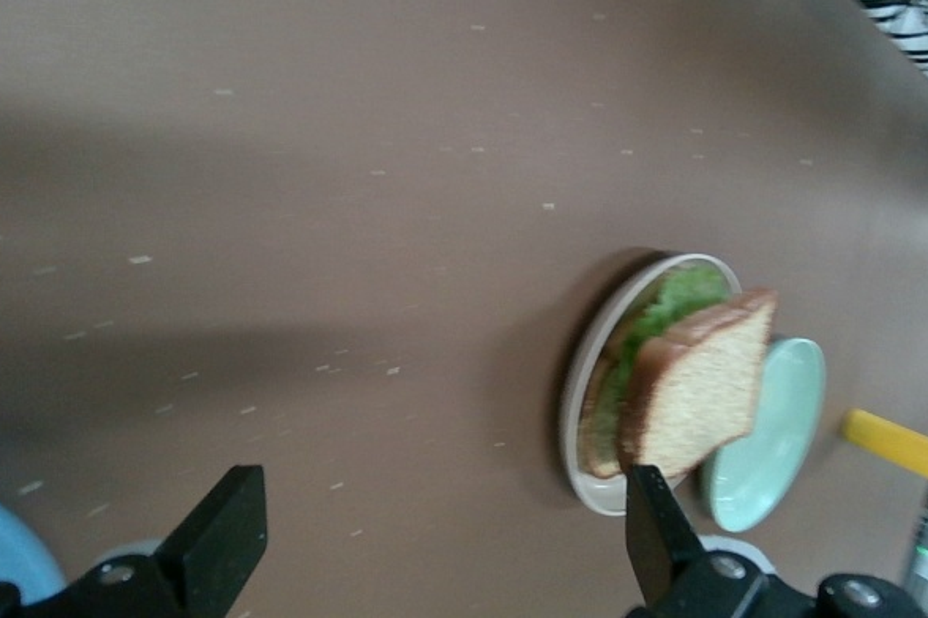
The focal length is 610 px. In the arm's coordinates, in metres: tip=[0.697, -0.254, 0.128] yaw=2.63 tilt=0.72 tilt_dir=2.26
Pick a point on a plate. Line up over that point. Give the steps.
Plate: pixel (572, 426)
Going straight down, the gripper lands at: (263, 314)
Gap right in the image ≈ 0.173 m
Gap up in the image ≈ -0.122 m
Image right, in the arm's axes = (cos(yaw), sin(yaw)) = (cos(2.63), sin(2.63)) = (-0.872, 0.490)
Image up, in the arm's axes = (-sin(yaw), cos(yaw)) = (-0.490, -0.872)
Move = gap right · image right + gap up · image up = 0.173 · (-0.872, 0.490) + (-0.122) · (-0.490, -0.872) = (-0.091, 0.191) m
Target = tip + move = (0.697, -0.254) + (-0.091, 0.191) = (0.606, -0.063) m
Length of the move = √((-0.091)² + 0.191²) = 0.212 m
Lined up before the move (within 0.02 m)? 0.212 ≥ 0.02, so no
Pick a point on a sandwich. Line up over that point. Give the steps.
Sandwich: pixel (695, 391)
Going straight down, the gripper lands at: (263, 314)
Gap right in the image ≈ 0.234 m
Gap up in the image ≈ -0.100 m
Image right, in the arm's axes = (cos(yaw), sin(yaw)) = (cos(2.63), sin(2.63)) = (-0.872, 0.490)
Image up, in the arm's axes = (-sin(yaw), cos(yaw)) = (-0.490, -0.872)
Move = gap right · image right + gap up · image up = 0.234 · (-0.872, 0.490) + (-0.100) · (-0.490, -0.872) = (-0.155, 0.202) m
Target = tip + move = (0.697, -0.254) + (-0.155, 0.202) = (0.542, -0.052) m
Length of the move = √((-0.155)² + 0.202²) = 0.255 m
Lined up before the move (within 0.02 m)? 0.255 ≥ 0.02, so no
